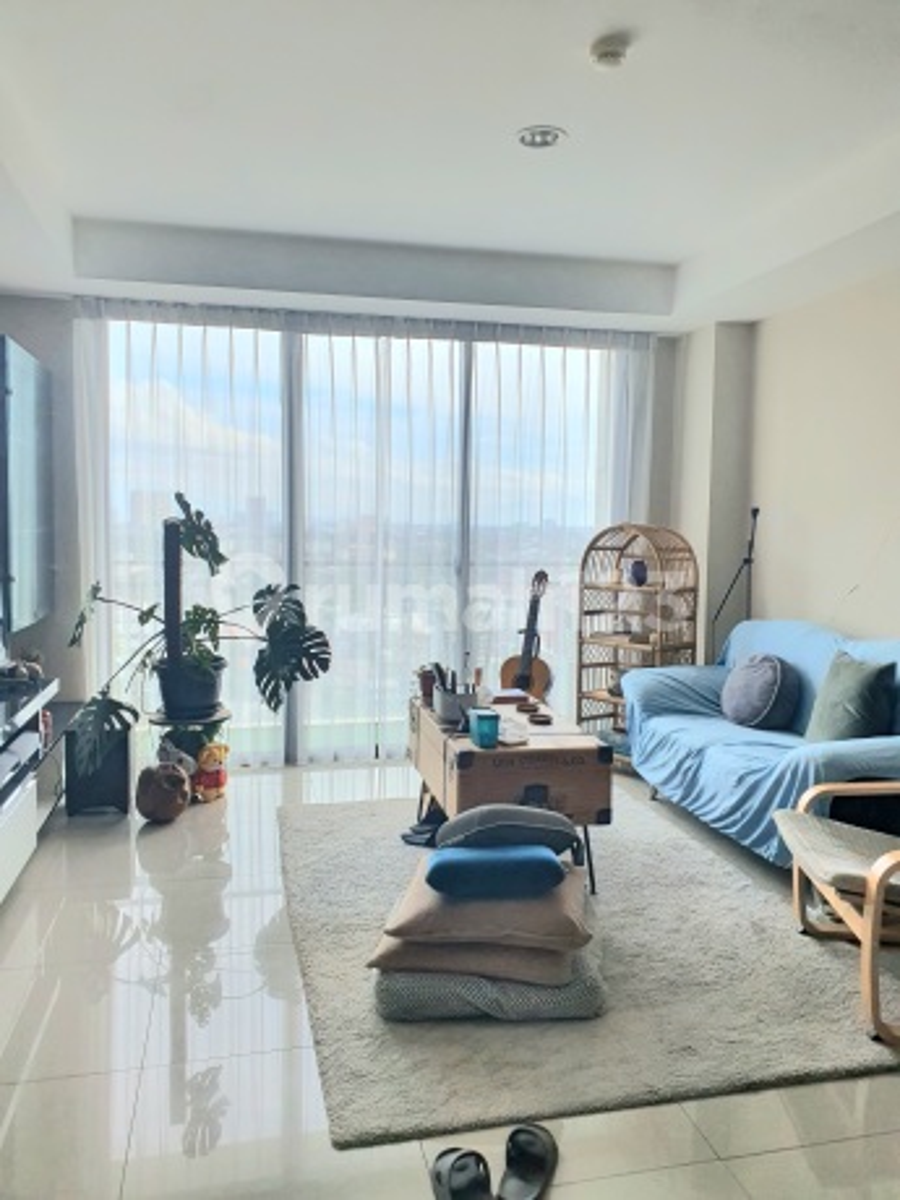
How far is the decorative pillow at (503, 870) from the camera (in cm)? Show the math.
Edge pixels: (424, 875), (565, 871)
True span ~ 40.9 cm
Span in the image = sqrt((565 - 424)**2 + (875 - 871)**2) = 141 px
Focal length ~ 900 px
Distance from the camera = focal length * true span / span in the image = 900 * 40.9 / 141 = 261.1 cm
